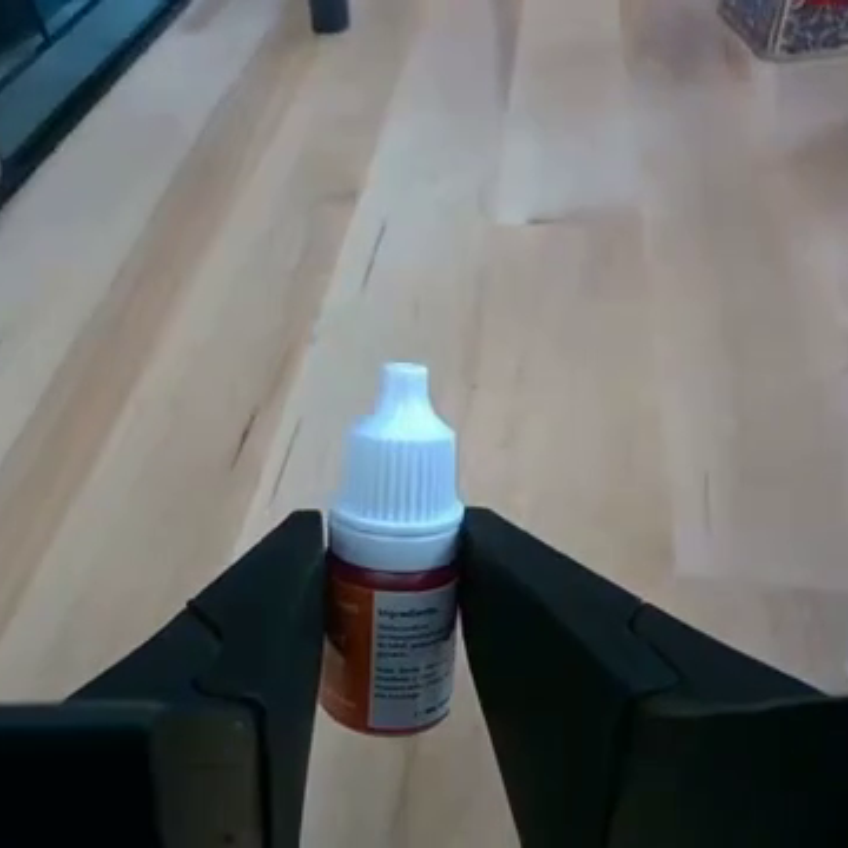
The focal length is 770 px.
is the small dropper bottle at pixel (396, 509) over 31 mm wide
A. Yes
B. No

B.

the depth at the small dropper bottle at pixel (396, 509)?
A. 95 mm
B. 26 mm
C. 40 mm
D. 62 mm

A.

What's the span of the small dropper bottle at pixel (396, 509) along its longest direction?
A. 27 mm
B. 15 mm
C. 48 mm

C.

